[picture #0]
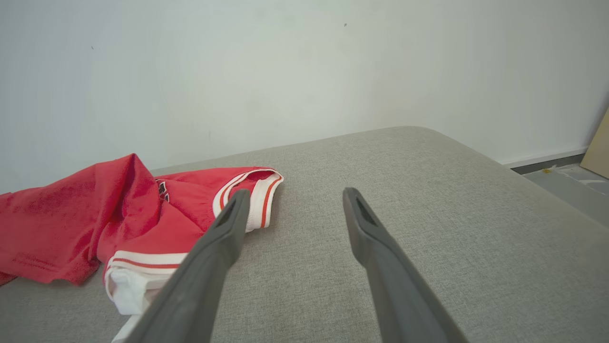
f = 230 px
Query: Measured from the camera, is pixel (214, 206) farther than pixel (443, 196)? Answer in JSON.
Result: {"value": false}
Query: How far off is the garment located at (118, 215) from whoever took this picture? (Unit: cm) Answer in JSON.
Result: {"value_cm": 23.7}
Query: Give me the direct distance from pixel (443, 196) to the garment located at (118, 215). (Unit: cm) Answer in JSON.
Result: {"value_cm": 36.0}
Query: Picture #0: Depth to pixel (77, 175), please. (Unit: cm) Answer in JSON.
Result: {"value_cm": 24.5}
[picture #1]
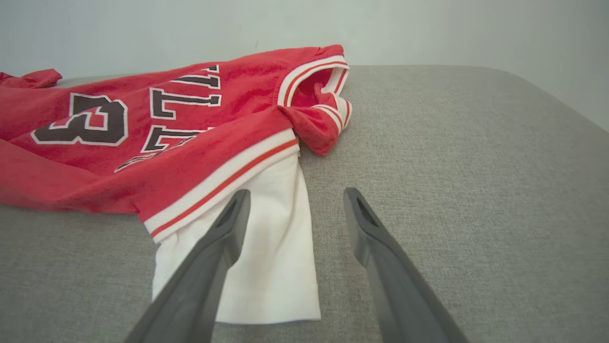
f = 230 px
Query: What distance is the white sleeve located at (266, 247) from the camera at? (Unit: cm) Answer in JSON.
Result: {"value_cm": 14.1}
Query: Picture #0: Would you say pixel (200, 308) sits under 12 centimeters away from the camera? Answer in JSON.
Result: {"value": true}
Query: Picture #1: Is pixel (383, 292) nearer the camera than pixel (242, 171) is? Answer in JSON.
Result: {"value": true}
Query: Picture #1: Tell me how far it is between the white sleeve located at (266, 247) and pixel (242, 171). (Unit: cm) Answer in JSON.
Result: {"value_cm": 4.9}
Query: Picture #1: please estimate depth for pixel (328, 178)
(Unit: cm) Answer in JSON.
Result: {"value_cm": 18.4}
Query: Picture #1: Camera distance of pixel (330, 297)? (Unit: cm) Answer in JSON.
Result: {"value_cm": 13.2}
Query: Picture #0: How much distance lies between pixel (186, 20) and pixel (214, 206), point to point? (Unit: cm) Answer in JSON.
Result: {"value_cm": 50.5}
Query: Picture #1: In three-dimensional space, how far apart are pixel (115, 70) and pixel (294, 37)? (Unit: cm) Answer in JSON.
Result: {"value_cm": 50.1}
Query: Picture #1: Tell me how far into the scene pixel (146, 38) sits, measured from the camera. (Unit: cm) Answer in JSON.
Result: {"value_cm": 55.7}
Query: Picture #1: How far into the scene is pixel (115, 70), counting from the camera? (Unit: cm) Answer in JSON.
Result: {"value_cm": 61.3}
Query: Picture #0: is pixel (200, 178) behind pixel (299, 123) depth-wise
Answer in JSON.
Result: {"value": false}
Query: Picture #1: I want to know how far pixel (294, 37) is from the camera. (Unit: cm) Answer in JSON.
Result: {"value_cm": 54.0}
